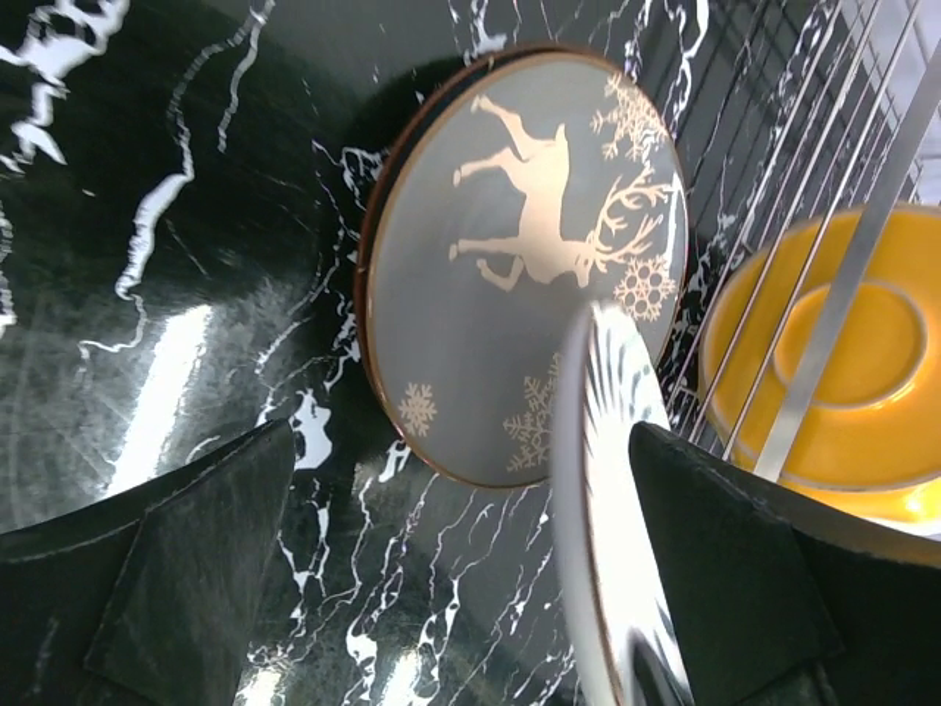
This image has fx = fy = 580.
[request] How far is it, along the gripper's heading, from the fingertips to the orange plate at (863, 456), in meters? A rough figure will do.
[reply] 0.08
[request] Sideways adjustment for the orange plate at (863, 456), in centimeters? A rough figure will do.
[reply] 21 right
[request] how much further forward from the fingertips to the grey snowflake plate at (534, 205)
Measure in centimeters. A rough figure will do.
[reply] 16
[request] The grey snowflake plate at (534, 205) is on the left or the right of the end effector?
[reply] right
